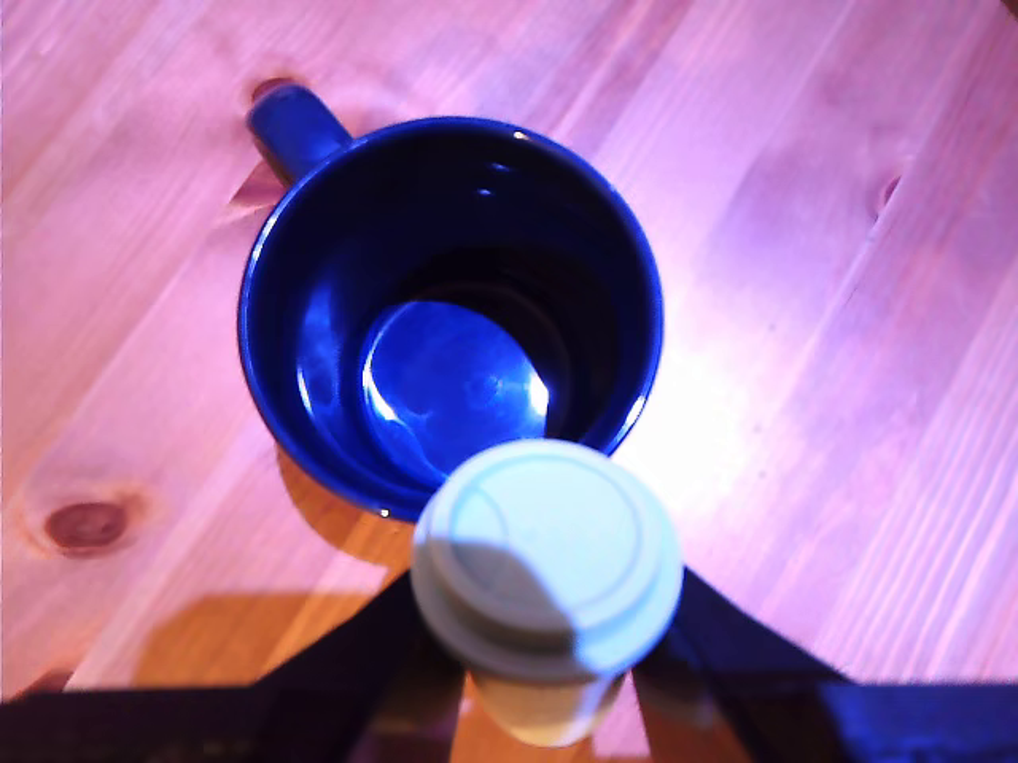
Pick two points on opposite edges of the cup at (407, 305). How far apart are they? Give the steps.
Physical size ~ 8.0 cm
Edges: (240, 296), (662, 320)
Apparent size = sqrt((662 - 240)**2 + (320 - 296)**2) = 423 px
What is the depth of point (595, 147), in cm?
24.7
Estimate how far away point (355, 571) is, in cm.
22.1
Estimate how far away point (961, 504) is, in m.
0.232
